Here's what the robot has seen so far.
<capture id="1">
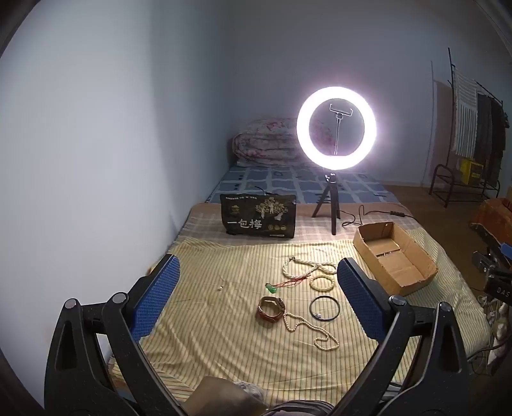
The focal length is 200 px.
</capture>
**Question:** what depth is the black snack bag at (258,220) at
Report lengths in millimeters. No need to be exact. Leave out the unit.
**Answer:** 621

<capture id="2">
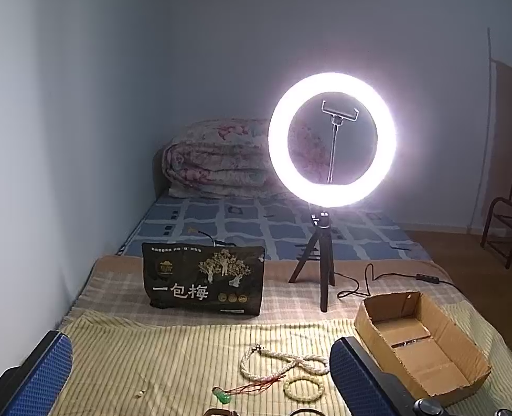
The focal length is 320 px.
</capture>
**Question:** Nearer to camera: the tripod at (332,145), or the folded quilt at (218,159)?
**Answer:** tripod

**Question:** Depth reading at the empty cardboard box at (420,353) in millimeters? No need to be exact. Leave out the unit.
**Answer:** 514

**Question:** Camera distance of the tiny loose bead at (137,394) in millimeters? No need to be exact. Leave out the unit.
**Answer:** 397

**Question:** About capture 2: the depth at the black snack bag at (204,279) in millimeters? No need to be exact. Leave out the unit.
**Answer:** 606

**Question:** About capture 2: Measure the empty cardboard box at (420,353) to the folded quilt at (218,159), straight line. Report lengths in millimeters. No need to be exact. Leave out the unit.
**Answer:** 1079

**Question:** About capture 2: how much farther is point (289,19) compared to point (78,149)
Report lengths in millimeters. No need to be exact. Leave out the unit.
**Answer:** 982

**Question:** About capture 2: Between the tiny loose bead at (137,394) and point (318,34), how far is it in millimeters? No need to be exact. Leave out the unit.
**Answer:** 1883

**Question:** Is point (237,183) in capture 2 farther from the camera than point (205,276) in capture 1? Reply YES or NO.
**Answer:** YES

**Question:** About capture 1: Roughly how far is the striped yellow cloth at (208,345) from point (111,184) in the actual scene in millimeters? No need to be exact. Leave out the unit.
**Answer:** 400

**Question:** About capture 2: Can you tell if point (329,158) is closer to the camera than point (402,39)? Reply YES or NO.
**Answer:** YES

